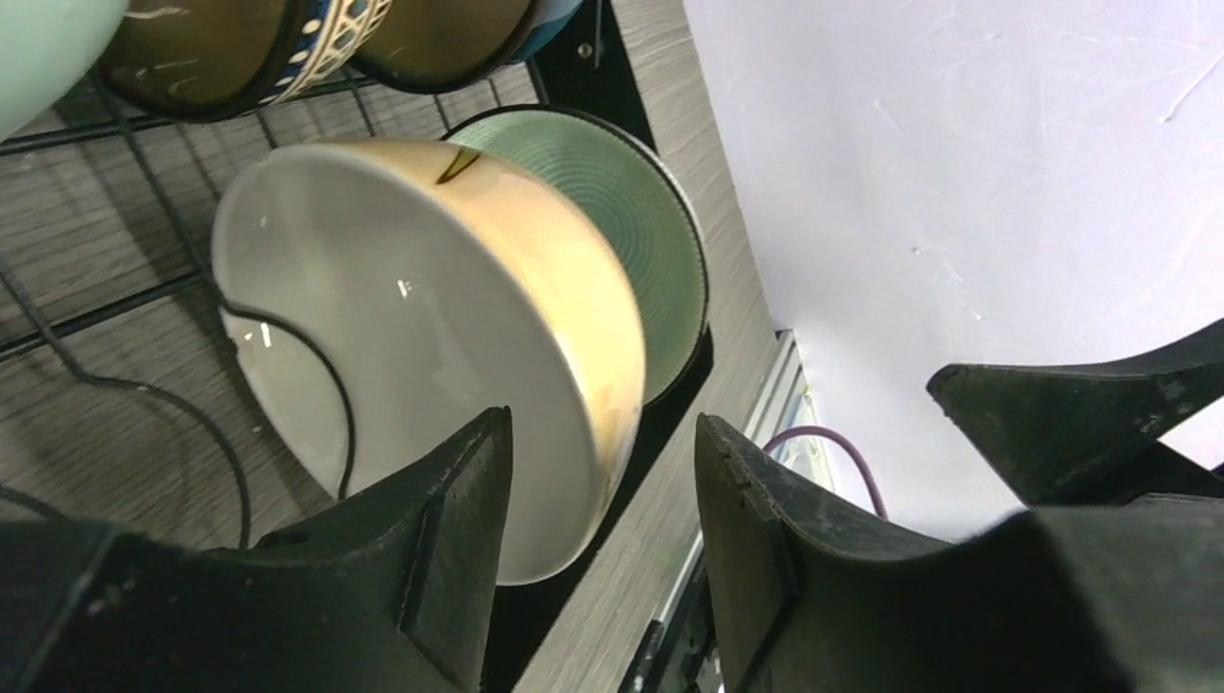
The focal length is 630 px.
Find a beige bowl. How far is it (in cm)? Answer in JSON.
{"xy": [511, 289], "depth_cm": 11.0}
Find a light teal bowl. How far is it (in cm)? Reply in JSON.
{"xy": [572, 147], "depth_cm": 18.5}
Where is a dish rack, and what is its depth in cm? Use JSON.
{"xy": [116, 176], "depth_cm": 16.2}
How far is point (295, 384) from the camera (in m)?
0.18
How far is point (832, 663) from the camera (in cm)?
6.1
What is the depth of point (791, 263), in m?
0.60
